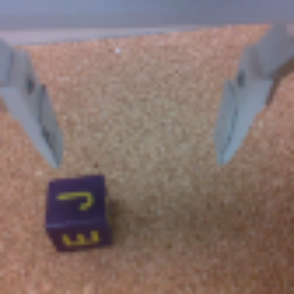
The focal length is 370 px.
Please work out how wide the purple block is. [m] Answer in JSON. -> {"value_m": 0.033}
